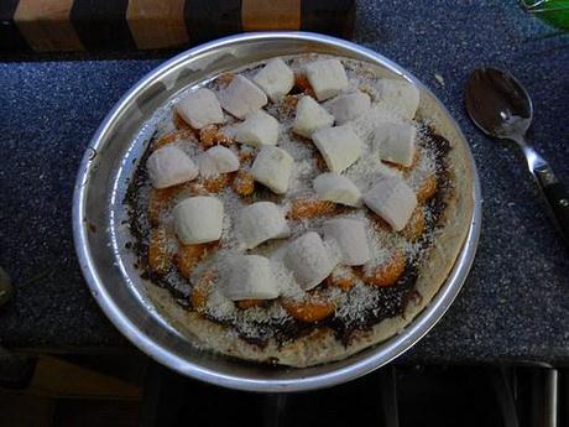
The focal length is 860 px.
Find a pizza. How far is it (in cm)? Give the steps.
Location: (298, 208)
Endpoints: (135, 250), (469, 163)
Span in pixels = sqrt((469 - 135)**2 + (250 - 163)**2) = 345 px
Real span ~ 24.6 cm
Distance = focal length * real span / span in pixels = 860 * 24.6 / 345 = 61.3 cm
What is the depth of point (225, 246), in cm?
60.5
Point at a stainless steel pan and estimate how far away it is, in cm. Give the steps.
Location: (110, 214)
Endpoints: (118, 103), (348, 378)
Span in pixels = sqrt((348 - 118)**2 + (378 - 103)**2) = 359 px
Real span ~ 26.4 cm
Distance = focal length * real span / span in pixels = 860 * 26.4 / 359 = 63.2 cm
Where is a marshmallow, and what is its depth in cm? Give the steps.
Location: (308, 260)
Endpoints: (302, 235), (313, 286)
Span in pixels = sqrt((313 - 302)**2 + (286 - 235)**2) = 52 px
Real span ~ 3.5 cm
Distance = focal length * real span / span in pixels = 860 * 3.5 / 52 = 57.9 cm
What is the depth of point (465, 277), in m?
0.61
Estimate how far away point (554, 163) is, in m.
0.67
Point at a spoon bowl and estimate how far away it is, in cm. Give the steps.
Location: (497, 103)
Endpoints: (473, 72), (523, 134)
Span in pixels = sqrt((523 - 473)**2 + (134 - 72)**2) = 80 px
Real span ~ 6.3 cm
Distance = focal length * real span / span in pixels = 860 * 6.3 / 80 = 67.7 cm
